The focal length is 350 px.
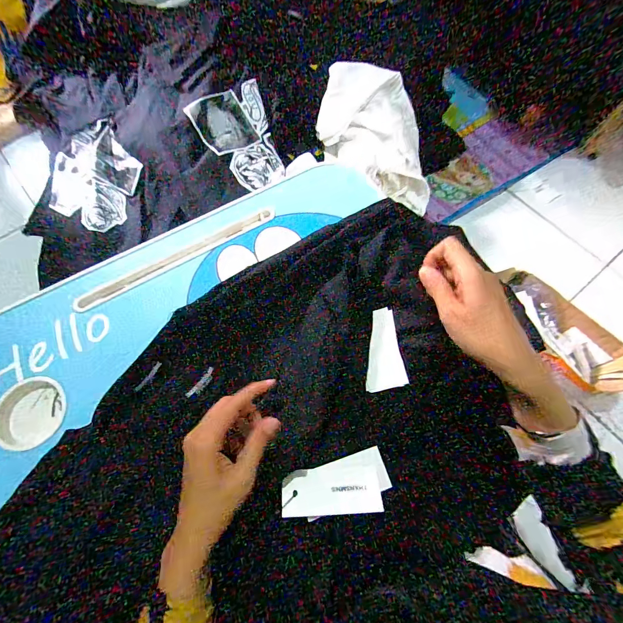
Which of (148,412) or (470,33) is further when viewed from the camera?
(470,33)

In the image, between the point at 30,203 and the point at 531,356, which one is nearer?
the point at 531,356

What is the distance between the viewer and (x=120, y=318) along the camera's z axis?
0.446 meters

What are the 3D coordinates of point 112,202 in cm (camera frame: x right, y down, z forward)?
(-44.7, -24.4, 79.6)

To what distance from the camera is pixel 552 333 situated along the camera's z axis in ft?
2.181

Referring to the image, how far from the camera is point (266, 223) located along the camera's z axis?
49.6 centimetres

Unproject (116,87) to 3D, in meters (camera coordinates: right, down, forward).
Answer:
(-0.456, -0.522, 0.826)

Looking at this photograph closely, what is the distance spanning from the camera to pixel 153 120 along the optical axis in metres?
0.764

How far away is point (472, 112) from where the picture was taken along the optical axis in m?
0.938

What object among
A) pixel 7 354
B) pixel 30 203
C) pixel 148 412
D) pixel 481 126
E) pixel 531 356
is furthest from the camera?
pixel 481 126

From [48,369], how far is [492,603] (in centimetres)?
50.1

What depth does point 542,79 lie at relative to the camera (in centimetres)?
82.1

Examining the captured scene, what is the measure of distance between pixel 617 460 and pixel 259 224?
743mm

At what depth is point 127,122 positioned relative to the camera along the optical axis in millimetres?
798

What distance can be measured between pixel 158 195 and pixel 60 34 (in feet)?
1.614

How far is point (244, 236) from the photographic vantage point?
49.1cm

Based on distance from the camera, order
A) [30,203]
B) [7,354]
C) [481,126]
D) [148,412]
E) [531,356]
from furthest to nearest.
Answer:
[481,126]
[30,203]
[7,354]
[148,412]
[531,356]

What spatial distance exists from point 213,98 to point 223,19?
0.177 m

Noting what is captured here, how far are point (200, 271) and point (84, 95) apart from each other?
2.314 ft

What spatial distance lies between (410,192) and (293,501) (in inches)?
25.62

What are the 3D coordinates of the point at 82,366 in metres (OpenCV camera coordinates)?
(-0.270, 0.065, 0.417)

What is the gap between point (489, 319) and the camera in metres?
0.291

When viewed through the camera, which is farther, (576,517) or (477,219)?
(477,219)
